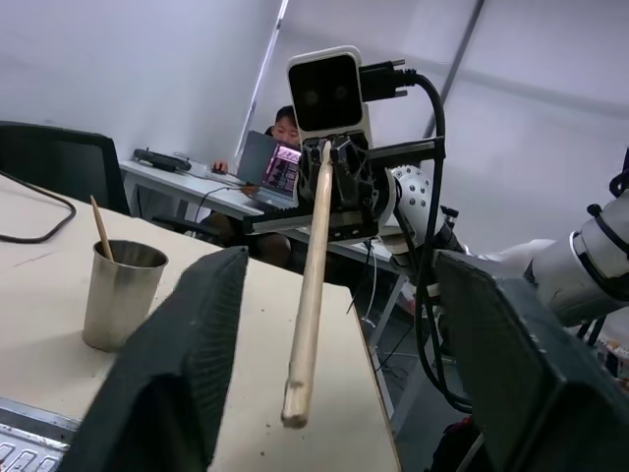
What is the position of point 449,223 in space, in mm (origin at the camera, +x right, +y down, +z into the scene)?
(124, -15, 338)

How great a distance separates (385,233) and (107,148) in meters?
0.987

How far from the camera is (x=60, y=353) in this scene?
323 mm

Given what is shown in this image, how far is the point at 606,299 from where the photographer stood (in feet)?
1.007

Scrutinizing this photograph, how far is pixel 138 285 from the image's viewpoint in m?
0.337

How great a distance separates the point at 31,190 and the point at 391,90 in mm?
691

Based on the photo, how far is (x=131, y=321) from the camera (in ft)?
1.151

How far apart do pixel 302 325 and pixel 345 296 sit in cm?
65.3

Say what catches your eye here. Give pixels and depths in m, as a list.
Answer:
- small plain silver-grey metal cup [119,294]: 0.333 m

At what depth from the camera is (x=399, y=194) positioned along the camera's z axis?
0.318 m

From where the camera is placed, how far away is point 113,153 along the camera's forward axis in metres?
1.095

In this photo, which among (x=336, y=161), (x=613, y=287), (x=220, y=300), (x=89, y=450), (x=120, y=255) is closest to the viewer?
(x=89, y=450)

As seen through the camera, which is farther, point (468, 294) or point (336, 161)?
point (336, 161)

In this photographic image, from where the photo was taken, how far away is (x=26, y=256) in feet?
1.480

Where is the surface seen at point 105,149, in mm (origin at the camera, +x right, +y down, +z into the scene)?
(-551, -250, 1056)

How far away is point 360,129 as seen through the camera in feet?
0.806

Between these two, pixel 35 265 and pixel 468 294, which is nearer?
pixel 468 294

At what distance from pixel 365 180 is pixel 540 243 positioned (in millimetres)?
239
